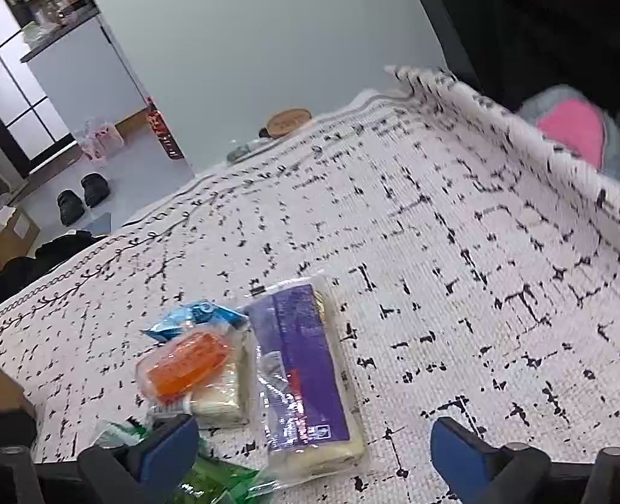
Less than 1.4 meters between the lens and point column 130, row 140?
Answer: No.
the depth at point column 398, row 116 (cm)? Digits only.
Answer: 41.3
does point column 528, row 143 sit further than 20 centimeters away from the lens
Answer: Yes.
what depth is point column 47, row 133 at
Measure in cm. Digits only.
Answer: 283.4
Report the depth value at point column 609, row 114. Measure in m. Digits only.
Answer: 0.286
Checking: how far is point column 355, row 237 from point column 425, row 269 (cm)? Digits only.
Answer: 6.2
